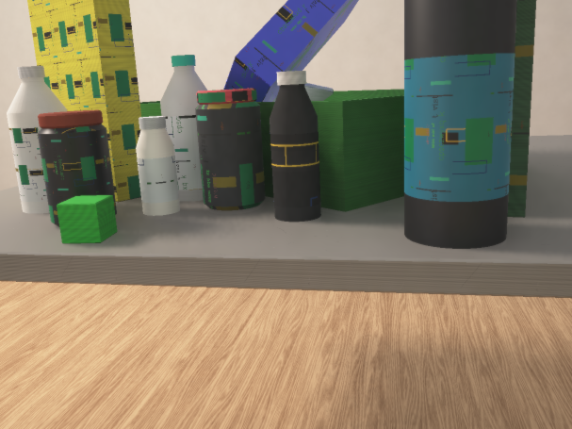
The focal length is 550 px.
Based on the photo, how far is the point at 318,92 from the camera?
0.995 m

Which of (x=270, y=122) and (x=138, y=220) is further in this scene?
(x=138, y=220)

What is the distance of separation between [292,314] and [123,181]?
120.0cm

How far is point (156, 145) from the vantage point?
0.617 m

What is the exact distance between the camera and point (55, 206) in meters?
0.586

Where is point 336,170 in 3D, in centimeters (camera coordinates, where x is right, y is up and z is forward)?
(5.6, 4.9, 60.3)

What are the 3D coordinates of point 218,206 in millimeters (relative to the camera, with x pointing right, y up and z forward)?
(-79, 10, 636)

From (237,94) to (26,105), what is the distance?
0.259 meters

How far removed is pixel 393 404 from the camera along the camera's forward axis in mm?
1303

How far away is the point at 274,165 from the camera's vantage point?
1.874ft

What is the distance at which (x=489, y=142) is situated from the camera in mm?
438

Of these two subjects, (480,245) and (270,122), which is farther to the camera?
(270,122)

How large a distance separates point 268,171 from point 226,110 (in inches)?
4.58

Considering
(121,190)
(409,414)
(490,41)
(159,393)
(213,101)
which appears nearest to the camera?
(490,41)

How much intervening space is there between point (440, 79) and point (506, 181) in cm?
10.4

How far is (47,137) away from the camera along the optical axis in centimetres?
56.7

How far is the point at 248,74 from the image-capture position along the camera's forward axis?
694 mm
